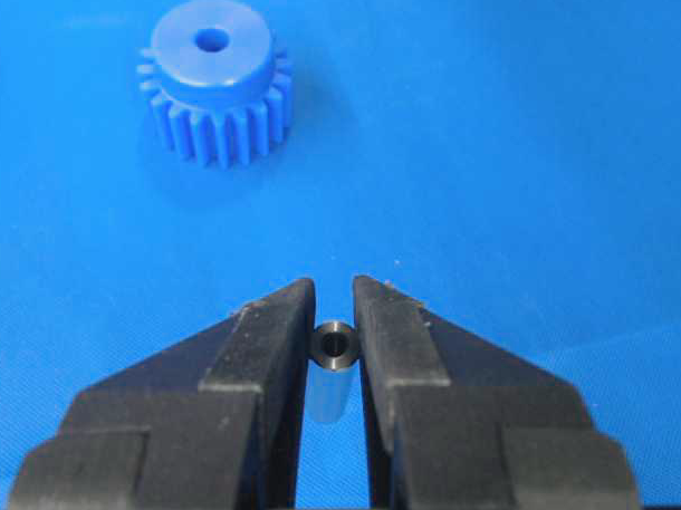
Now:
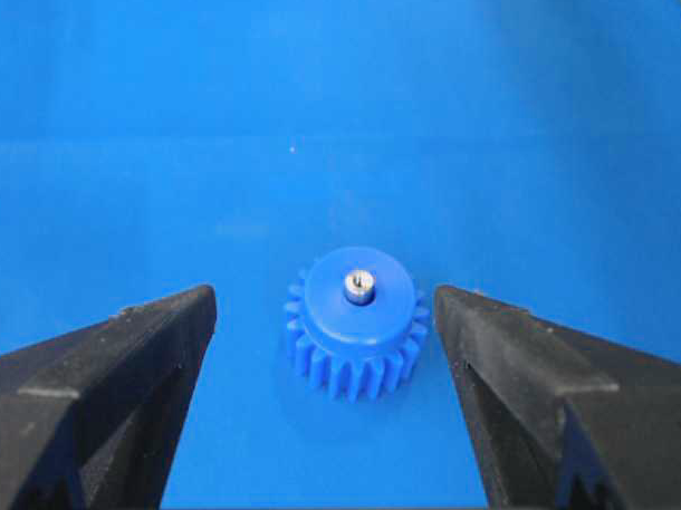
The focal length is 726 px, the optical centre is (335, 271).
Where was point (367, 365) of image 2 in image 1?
[230, 117]
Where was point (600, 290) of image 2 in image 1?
[476, 49]
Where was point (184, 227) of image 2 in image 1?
[35, 22]
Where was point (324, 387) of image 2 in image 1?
[193, 157]
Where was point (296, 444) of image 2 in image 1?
[167, 211]
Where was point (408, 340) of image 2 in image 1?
[271, 90]
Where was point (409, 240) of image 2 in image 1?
[277, 18]
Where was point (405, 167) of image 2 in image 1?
out of view
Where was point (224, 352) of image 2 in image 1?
[86, 134]
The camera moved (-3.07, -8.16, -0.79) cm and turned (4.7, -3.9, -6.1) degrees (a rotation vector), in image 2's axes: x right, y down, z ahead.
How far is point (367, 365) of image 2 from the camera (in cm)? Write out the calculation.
In image 1: (230, 117)
Lens distortion: small
With the camera's turn undone = (230, 117) rotated by (-4.7, 3.9, 6.1) degrees = (295, 172)
Parallax in y = 172 - 365 = -193 px
Pixels from centre = 172 - 271 = -99 px
Depth = (focal length * move down - pixels from centre * move ahead) / parallax = (726 * (-8.16) - (-99) * (-0.79)) / (-193) = (-5924.16 - 78.21) / (-193) = -6002.37 / (-193) = 31.1 cm
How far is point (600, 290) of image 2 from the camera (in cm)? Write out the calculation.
In image 1: (476, 49)
Lens distortion: small
With the camera's turn undone = (476, 49) rotated by (-4.7, 3.9, 6.1) degrees = (544, 128)
Parallax in y = 128 - 290 = -162 px
Pixels from centre = 128 - 271 = -143 px
Depth = (focal length * move down - pixels from centre * move ahead) / parallax = (726 * (-8.16) - (-143) * (-0.79)) / (-162) = (-5924.16 - 112.97) / (-162) = -6037.13 / (-162) = 37.3 cm
